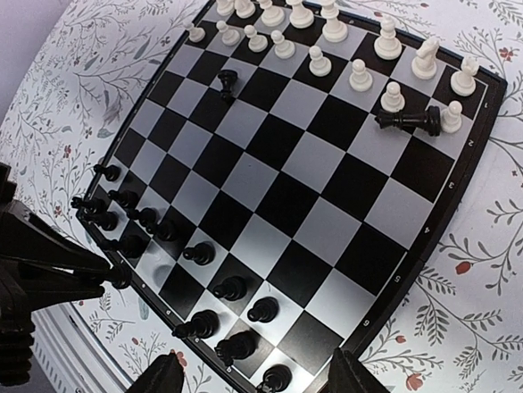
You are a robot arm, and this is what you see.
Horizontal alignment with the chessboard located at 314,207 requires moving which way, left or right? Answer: Right.
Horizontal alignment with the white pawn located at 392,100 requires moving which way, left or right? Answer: Right.
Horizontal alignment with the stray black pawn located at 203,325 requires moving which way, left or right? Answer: Left.
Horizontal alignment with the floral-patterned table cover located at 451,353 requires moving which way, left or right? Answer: Right.
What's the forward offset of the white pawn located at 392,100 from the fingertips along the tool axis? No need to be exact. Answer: 12 cm.
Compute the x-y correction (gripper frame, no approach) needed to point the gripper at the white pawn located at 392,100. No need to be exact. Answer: Right 9 cm and up 8 cm.
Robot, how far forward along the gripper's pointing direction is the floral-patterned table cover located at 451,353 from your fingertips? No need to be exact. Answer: 4 cm.
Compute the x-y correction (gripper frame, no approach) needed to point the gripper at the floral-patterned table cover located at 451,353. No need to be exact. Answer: Right 13 cm and down 6 cm.
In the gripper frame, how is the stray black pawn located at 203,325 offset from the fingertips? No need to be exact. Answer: Left 3 cm, down 6 cm and forward 8 cm.
